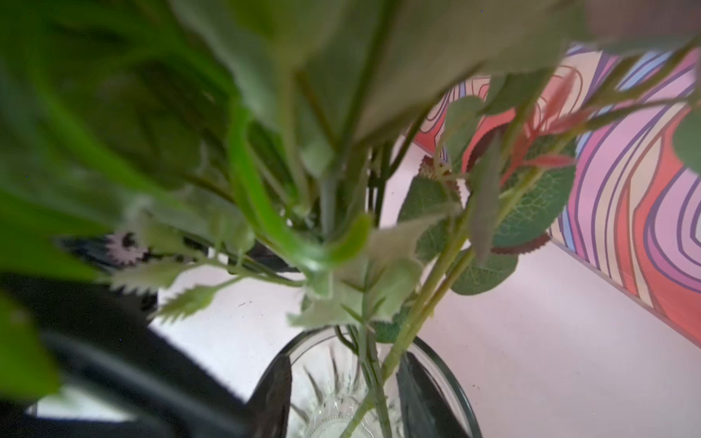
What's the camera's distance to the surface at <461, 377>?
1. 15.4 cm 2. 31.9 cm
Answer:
2
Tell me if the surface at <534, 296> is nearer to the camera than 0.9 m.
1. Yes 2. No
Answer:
1
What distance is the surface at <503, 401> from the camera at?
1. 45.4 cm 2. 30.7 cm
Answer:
2
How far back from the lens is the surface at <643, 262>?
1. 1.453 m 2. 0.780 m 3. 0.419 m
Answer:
3
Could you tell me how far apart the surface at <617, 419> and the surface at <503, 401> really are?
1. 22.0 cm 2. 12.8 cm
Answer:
2
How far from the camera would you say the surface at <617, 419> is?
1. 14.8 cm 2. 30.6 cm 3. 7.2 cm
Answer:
2
